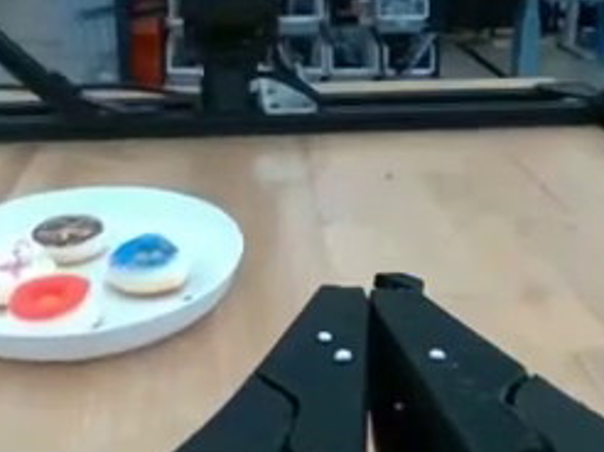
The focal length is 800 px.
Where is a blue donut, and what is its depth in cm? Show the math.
Pixel: (148, 251)
Edges: (114, 251), (178, 251)
Apparent span = 178 − 114 = 64 px
Real span ≈ 3.8 cm
Distance = focal length × real span / apparent span = 800 × 3.8 / 64 = 47.5 cm
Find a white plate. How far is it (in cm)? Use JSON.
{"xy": [138, 323], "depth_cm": 40.2}
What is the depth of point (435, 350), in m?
0.08
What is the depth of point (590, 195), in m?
0.60
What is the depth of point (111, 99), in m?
0.78
